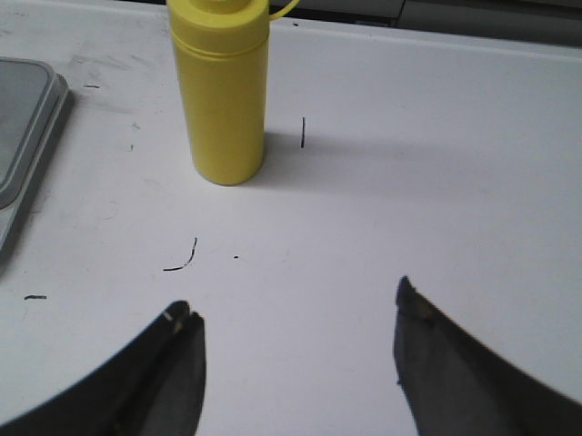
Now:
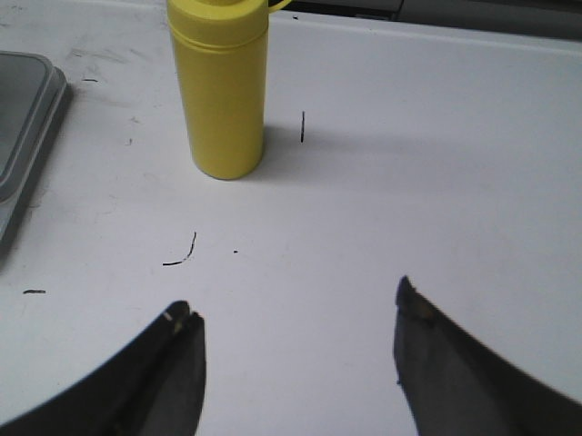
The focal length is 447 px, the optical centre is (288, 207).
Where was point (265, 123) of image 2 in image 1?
[266, 129]
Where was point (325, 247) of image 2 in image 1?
[325, 253]
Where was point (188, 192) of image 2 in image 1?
[189, 197]
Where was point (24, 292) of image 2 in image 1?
[25, 298]
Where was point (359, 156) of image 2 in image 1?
[359, 162]
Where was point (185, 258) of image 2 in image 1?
[186, 263]
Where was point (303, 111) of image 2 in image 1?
[303, 117]
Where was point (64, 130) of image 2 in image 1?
[65, 136]
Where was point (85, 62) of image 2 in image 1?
[86, 68]
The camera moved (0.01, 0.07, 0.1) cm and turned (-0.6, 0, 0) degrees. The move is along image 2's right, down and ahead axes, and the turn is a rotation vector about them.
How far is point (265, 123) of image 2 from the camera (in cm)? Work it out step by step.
Same point in image 1: (266, 129)
Lens distortion: small
Without the rotation = (266, 129) rotated by (0.6, 0, 0) degrees = (266, 124)
Shift in x = 266 - 265 = 1 px, too small to triangulate
Depth ≈ 43.1 cm
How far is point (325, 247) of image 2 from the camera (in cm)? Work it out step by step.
Same point in image 1: (325, 253)
Lens distortion: small
Without the rotation = (325, 253) rotated by (0.6, 0, 0) degrees = (325, 248)
Shift in y = 248 - 247 = 1 px, too small to triangulate
Depth ≈ 37.0 cm
